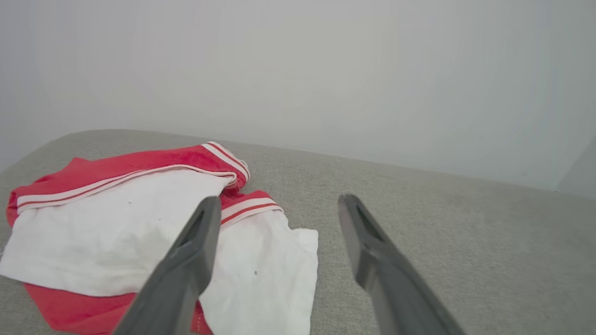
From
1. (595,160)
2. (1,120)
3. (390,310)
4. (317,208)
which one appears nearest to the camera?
(390,310)

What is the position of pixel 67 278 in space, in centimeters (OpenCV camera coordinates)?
(-15.3, 7.5, 18.7)

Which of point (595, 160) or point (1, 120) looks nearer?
point (1, 120)

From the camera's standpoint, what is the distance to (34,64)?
0.52 metres

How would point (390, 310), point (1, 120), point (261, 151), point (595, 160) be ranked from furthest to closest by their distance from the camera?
point (595, 160)
point (1, 120)
point (261, 151)
point (390, 310)

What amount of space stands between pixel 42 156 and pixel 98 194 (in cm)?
23.2

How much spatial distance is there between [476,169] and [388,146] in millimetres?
228

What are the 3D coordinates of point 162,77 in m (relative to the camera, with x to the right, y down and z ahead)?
(-0.258, -0.171, 0.542)

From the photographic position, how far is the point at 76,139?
16.20 inches

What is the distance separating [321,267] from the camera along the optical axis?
0.26 m

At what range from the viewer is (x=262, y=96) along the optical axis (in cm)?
57.3

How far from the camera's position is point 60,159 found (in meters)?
0.36

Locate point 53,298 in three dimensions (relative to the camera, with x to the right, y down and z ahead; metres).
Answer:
(-0.164, 0.089, 0.187)

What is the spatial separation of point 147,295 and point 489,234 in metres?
0.37

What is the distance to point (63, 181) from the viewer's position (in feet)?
0.77

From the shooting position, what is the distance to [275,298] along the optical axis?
221 millimetres

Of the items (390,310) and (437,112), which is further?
(437,112)

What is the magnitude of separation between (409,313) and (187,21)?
21.59 inches

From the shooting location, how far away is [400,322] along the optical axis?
0.07m

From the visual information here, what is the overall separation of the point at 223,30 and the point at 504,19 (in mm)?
496

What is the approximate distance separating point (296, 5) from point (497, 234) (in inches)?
17.06

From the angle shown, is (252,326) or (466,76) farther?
(466,76)

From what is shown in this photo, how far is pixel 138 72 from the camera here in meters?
0.54
